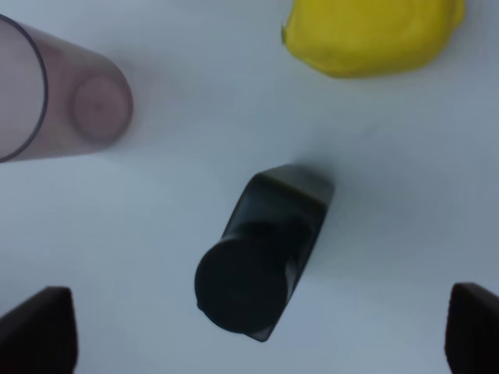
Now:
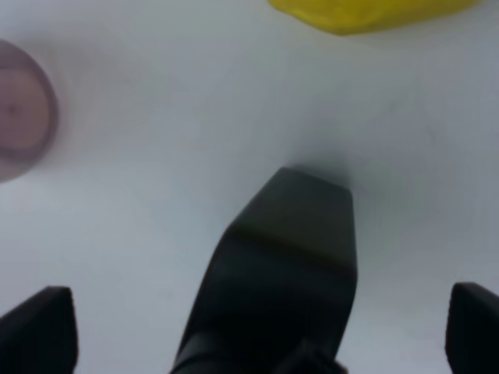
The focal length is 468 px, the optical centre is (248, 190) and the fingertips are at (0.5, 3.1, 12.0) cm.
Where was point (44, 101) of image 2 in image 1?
[123, 101]
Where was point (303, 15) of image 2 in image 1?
[310, 60]
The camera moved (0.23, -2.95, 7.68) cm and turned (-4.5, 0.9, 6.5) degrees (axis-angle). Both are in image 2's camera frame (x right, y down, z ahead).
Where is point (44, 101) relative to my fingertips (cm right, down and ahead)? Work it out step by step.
In image 1: (123, 101)
Lens distortion: small
With the camera's turn undone = (123, 101) rotated by (4.5, -0.9, -6.5) degrees = (101, 77)
Disparity in x = 101 − 44 = 57 px
Pixels from centre = 101 − 248 = -147 px
Depth = (focal length × move right − pixels from centre × move ahead) / disparity = (468 × 0.23 − (-147) × 7.68) / 57 = (107.64 − (-1128.96)) / 57 = 1236.6 / 57 = 21.7 cm
Right of the camera = (x − centre x) × depth / focal length = (44 − 248) × 21.7 / 468 = -9.5 cm
Down from the camera = (y − centre y) × depth / focal length = (101 − 190) × 21.7 / 468 = -4.1 cm
From the fingertips = (right, down, depth) − fingertips = (-9.5, -4.1, 21.7) − (0.5, 3.1, 12.0) = (-10.0, -7.2, 9.7) cm
Between the fingers? no
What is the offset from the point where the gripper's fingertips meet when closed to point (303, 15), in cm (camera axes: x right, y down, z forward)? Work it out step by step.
In image 1: (310, 60)
Lens distortion: small, but the parallax is too slight for a reliable depth
Depth by eye ≈ 14.9 cm
Right of the camera = (x − centre x) × depth / focal length = (303 − 248) × 14.9 / 468 = 1.8 cm
Down from the camera = (y − centre y) × depth / focal length = (15 − 190) × 14.9 / 468 = -5.6 cm
From the fingertips = (right, down, depth) − fingertips = (1.8, -5.6, 14.9) − (0.5, 3.1, 12.0) = (1.3, -8.7, 2.9) cm
Between the fingers? no
